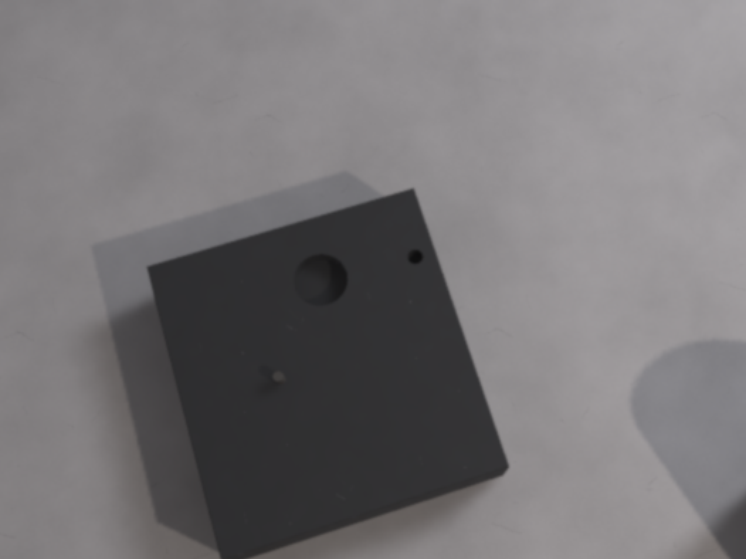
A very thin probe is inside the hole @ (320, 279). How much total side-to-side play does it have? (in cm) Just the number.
2

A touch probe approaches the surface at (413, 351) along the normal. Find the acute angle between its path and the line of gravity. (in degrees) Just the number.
0

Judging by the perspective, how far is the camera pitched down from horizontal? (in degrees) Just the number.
71

